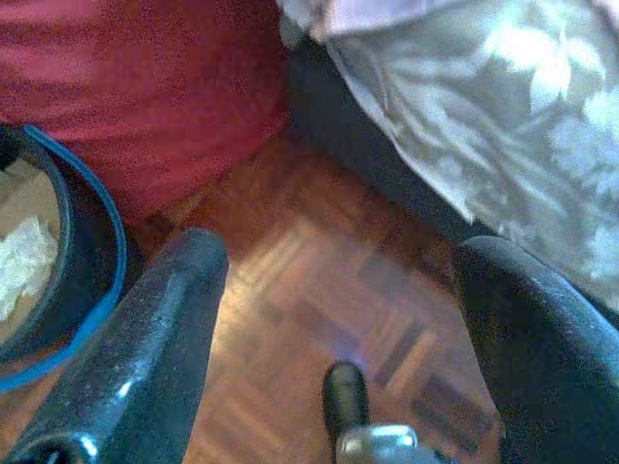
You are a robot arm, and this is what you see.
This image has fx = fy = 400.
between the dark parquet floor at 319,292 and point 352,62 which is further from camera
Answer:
The dark parquet floor at 319,292
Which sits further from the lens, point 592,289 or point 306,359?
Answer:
Point 306,359
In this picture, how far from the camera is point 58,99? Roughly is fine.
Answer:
397 mm
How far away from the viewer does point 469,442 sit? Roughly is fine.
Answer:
620 mm
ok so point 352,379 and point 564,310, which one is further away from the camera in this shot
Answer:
Point 352,379
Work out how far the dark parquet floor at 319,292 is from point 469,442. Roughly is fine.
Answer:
339 mm
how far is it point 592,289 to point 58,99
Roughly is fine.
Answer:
644 mm
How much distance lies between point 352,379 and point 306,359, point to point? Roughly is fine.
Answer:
83 mm
